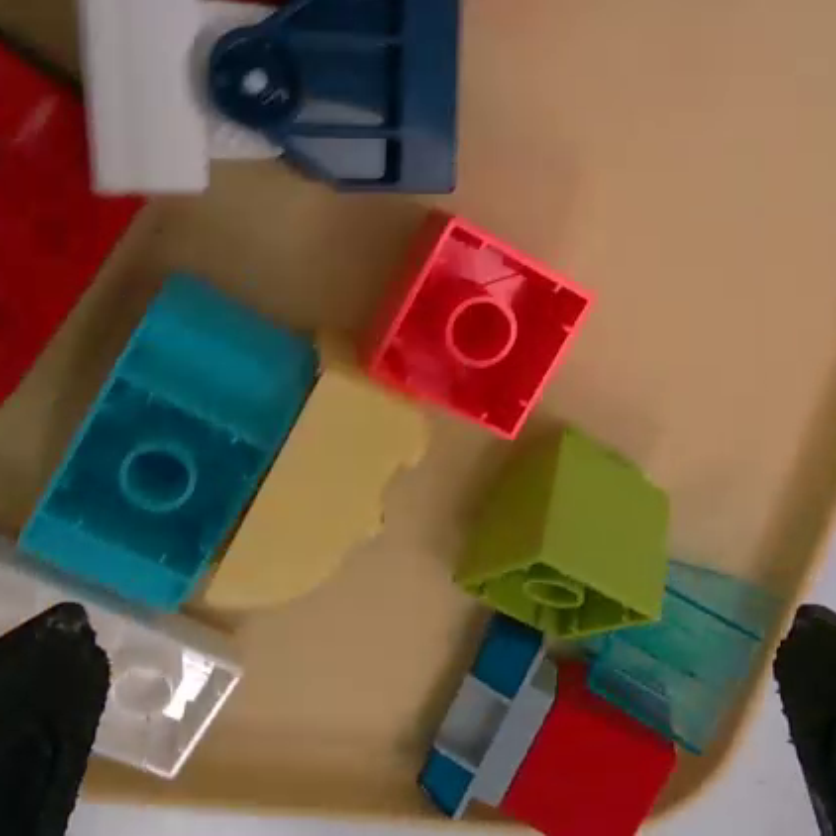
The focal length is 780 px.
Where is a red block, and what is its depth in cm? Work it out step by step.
Location: (480, 327)
Endpoints: (431, 403), (515, 251)
Size in the image = √((515 − 431)² + (403 − 251)²) = 174 px
Real size ≈ 3.3 cm
Distance = focal length × real size ÷ size in the image = 780 × 3.3 ÷ 174 = 14.8 cm
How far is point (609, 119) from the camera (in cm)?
15.9
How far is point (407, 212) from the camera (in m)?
0.16
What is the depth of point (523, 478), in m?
0.17
